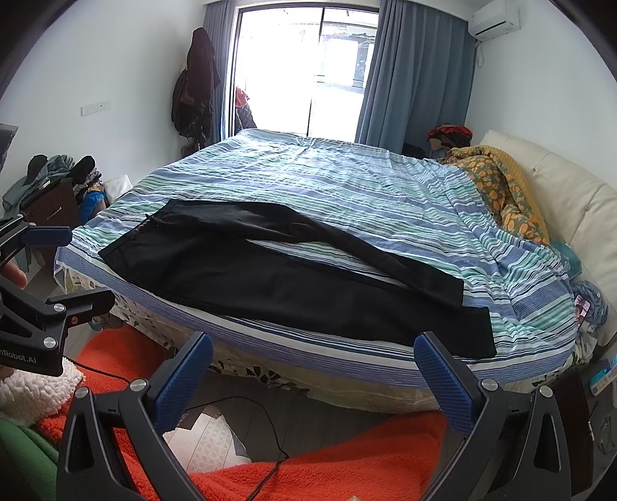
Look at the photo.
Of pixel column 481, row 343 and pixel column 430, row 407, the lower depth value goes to pixel column 481, row 343.
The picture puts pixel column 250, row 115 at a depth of 288 cm.
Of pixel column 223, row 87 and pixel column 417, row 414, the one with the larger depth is pixel column 223, row 87.
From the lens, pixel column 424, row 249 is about 65 cm away.
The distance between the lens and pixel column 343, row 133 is 255 cm.
